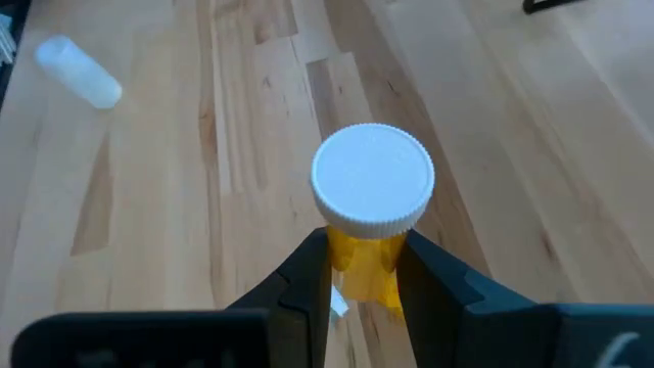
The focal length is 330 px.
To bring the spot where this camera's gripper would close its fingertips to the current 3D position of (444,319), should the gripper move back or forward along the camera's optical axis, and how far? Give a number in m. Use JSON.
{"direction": "back", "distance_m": 0.042}

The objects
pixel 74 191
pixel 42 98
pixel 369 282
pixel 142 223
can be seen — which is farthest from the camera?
pixel 42 98

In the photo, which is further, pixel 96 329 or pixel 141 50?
pixel 141 50

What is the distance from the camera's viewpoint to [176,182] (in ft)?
0.883

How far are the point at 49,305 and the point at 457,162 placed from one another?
1.046 ft

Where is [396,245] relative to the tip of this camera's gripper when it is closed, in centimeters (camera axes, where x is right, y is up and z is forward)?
(0.6, 0.2, -2.3)

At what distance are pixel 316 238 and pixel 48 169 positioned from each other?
0.322 m

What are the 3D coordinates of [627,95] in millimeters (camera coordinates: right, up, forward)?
(218, 66, 242)

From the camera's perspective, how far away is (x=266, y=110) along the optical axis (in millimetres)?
285

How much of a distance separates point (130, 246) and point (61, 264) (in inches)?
2.25

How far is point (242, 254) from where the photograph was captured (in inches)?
9.31

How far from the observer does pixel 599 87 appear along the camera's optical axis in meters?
0.248

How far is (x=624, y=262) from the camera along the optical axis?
19.9cm

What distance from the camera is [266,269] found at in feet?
0.752

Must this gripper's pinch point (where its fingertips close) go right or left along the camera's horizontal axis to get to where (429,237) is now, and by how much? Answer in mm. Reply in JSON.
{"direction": "right", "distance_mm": 55}

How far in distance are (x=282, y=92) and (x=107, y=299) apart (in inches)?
8.26

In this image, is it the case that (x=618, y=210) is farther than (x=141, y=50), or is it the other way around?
(x=141, y=50)

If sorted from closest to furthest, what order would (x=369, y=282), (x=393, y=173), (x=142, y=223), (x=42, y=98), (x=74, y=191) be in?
1. (x=393, y=173)
2. (x=369, y=282)
3. (x=142, y=223)
4. (x=74, y=191)
5. (x=42, y=98)

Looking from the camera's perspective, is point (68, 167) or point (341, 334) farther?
point (68, 167)

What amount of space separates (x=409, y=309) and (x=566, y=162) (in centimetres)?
20.8

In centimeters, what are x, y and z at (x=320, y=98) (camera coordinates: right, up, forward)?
(-1.1, 7.3, 28.2)

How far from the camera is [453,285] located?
0.219 ft

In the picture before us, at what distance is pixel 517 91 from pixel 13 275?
420 mm

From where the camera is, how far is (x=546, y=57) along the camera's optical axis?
0.266 m

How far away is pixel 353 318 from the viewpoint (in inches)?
8.20

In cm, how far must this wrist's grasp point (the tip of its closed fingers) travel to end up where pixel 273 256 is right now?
13.8

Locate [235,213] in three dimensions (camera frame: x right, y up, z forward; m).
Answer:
(-0.074, -0.022, 0.250)
